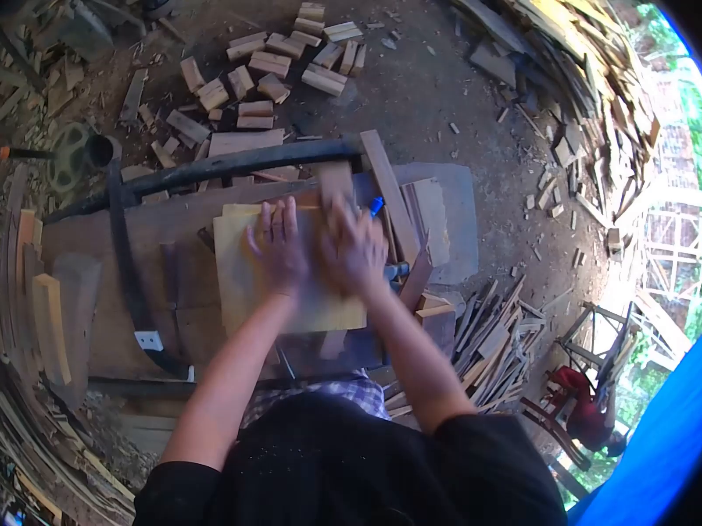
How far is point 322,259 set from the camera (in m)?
0.42

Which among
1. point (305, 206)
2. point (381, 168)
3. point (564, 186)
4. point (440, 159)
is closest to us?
point (305, 206)

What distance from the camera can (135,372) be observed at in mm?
467

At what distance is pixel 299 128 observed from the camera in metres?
1.07

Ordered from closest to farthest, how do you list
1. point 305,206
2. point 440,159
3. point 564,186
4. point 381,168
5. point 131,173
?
1. point 305,206
2. point 381,168
3. point 131,173
4. point 440,159
5. point 564,186

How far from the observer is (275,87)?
0.95 meters

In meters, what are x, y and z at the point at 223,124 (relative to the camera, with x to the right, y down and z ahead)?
(-0.525, -0.589, 0.940)

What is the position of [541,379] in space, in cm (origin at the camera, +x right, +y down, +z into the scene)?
(184.4, 109.5, 192.0)

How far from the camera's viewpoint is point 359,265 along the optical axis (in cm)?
38.9

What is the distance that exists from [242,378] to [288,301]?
14.1 cm

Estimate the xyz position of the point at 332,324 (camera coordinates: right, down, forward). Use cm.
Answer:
(-3.1, 10.4, 45.2)

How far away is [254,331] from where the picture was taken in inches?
12.26

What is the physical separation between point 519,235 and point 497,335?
0.66 metres

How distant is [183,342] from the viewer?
0.48 m

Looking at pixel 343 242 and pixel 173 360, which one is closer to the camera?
pixel 343 242

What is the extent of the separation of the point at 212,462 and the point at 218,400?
7.4 cm

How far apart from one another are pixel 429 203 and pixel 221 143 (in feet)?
2.89

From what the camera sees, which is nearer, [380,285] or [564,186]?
[380,285]

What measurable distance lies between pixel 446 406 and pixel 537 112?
84.14 inches

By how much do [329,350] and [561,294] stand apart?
2203mm

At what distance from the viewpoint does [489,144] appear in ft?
4.42

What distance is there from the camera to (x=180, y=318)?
46.6 cm

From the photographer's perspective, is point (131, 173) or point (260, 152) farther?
point (131, 173)
